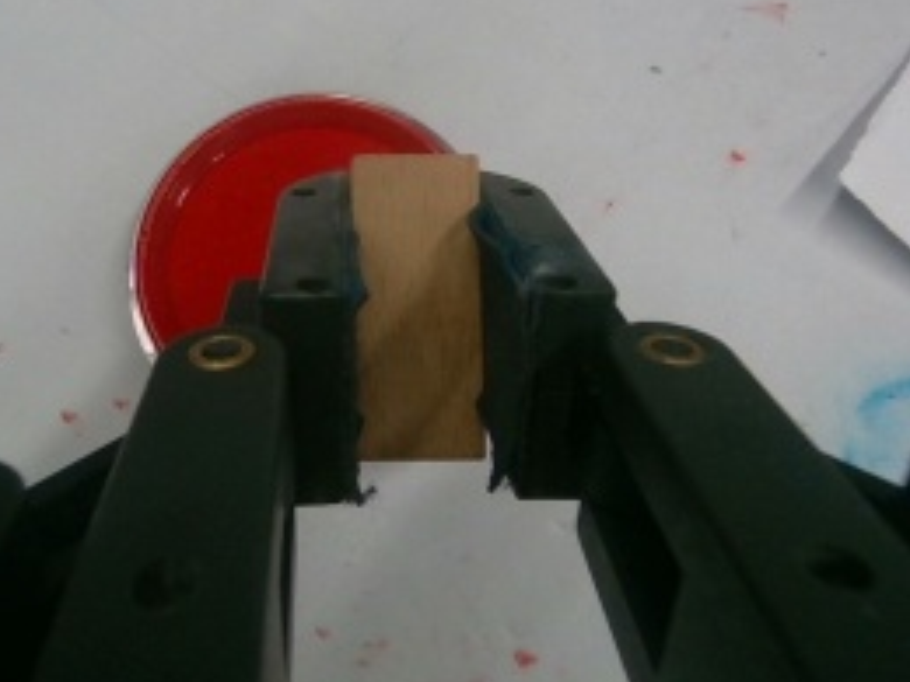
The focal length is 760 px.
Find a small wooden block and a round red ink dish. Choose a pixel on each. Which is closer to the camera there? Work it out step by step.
Small wooden block: pixel (414, 190), depth ≈ 10.3 cm
Round red ink dish: pixel (292, 138), depth ≈ 17.3 cm
Comparison: 10.3 < 17.3
Closer to the camera: small wooden block
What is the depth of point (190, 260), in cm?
16.5
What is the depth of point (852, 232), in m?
0.178
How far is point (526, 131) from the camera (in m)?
0.186
